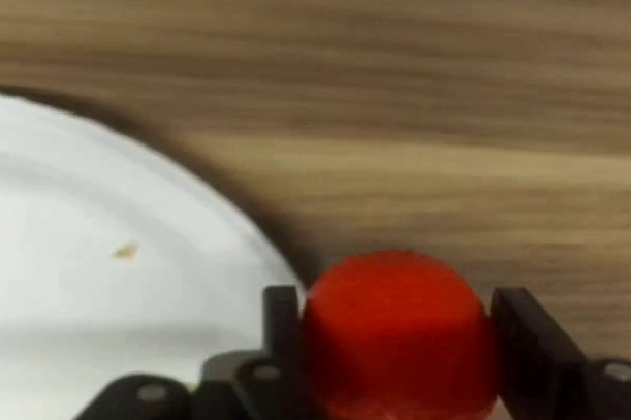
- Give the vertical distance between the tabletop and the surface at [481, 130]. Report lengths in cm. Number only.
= 0
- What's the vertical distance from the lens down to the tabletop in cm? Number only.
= 19
